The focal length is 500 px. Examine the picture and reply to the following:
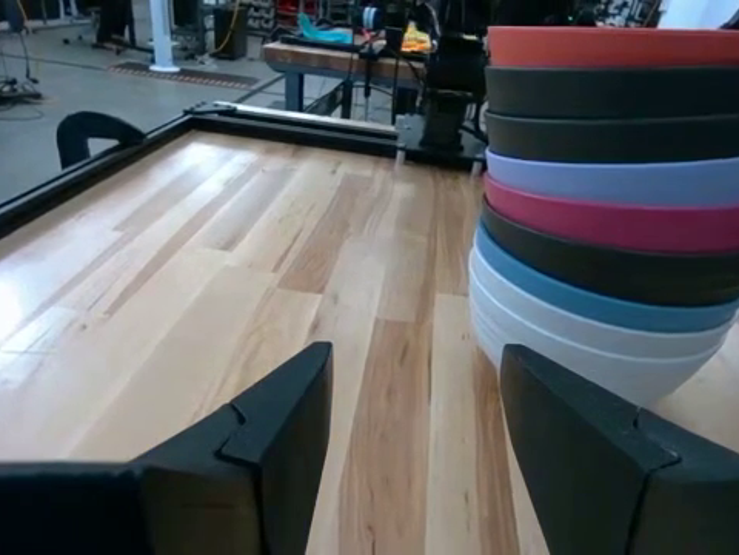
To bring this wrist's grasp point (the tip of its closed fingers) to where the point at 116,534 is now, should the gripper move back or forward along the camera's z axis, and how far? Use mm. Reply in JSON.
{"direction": "back", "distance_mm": 73}

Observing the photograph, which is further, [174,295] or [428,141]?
[428,141]

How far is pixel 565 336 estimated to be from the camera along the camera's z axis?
0.759 feet

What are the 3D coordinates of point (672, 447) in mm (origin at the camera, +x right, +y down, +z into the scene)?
(39, 22, 63)

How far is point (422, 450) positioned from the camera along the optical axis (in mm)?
271

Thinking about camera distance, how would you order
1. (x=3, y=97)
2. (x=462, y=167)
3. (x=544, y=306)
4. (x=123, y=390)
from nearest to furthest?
1. (x=544, y=306)
2. (x=123, y=390)
3. (x=462, y=167)
4. (x=3, y=97)

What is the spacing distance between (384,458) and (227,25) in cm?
586.6

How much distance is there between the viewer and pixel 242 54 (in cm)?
547.9

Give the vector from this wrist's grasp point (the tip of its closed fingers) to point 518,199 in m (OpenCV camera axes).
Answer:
(0.056, -0.056, 0.118)

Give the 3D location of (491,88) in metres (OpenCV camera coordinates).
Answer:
(0.055, -0.085, 0.224)

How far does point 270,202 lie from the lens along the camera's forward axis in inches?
21.19

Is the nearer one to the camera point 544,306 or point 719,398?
point 544,306

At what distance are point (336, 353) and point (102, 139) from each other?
0.45 meters

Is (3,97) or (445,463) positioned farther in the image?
(3,97)

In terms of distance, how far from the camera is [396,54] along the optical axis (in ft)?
5.41

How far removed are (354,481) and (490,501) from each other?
0.226 ft

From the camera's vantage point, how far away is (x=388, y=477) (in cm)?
25.4

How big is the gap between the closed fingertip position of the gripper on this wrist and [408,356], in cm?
23.3

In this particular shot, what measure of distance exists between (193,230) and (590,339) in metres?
0.36

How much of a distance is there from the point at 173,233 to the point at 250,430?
426 mm

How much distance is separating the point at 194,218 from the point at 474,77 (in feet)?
1.34

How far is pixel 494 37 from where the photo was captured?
0.21 m

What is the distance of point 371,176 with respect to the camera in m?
0.64

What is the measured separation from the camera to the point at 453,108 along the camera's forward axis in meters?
0.69

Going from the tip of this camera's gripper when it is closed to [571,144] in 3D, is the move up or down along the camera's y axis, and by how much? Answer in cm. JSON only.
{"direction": "up", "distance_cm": 7.4}

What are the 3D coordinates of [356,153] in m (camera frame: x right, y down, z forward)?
(-0.018, -0.177, 0.716)

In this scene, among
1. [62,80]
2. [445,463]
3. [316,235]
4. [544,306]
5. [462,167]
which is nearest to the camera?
[544,306]
